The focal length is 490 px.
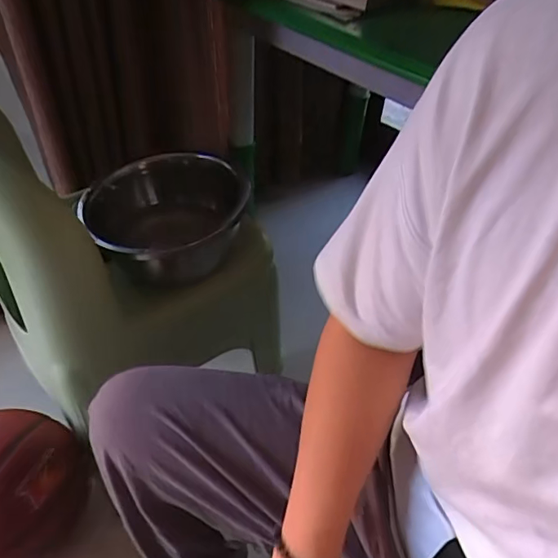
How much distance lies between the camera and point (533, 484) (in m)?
0.244

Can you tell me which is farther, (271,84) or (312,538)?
(271,84)

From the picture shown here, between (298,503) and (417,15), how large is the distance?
75.1 centimetres

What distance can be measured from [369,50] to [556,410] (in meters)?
0.677

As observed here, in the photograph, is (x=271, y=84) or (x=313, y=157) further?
(x=313, y=157)

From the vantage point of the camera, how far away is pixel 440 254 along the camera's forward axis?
0.251 metres

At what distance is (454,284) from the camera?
25.3 centimetres

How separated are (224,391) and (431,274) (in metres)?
0.288

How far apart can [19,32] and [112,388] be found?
1.636 feet

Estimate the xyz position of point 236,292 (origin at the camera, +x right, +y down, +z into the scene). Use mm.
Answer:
(-68, 21, 784)

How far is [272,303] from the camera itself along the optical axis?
2.842 ft

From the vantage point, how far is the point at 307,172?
1546mm

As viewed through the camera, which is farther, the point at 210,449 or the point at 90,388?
the point at 90,388

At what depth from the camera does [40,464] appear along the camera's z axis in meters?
0.652

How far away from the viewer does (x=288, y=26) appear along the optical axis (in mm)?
725

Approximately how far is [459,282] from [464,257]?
0.016 m

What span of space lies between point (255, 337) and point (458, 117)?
2.208 ft

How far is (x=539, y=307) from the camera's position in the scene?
21.1 centimetres

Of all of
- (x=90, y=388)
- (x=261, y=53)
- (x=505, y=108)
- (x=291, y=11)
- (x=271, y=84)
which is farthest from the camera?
(x=271, y=84)

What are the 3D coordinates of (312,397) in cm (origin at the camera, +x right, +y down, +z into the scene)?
(2.8, 9.9, 41.3)

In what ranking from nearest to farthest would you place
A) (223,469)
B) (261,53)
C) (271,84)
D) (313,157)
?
1. (223,469)
2. (261,53)
3. (271,84)
4. (313,157)

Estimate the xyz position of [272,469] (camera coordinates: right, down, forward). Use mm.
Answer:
(-6, 177, 460)

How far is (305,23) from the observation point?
73.5cm
